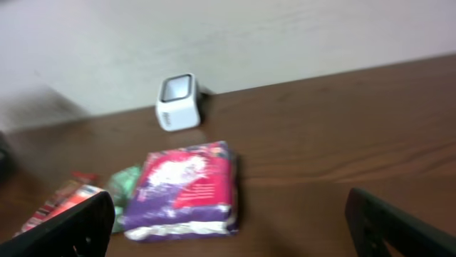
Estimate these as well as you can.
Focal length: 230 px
[request] Distance between end-effector fingertips and the purple pack at (181,207)?
[reply] approximately 0.169 m
[request] Report the distance the white barcode scanner at (176,107) lies ahead of the fingertips along the gripper's heading.
[reply] approximately 0.384 m
[request] Give me the side offset to the white barcode scanner at (176,107), measured from the fingertips.
[reply] left: 0.106 m
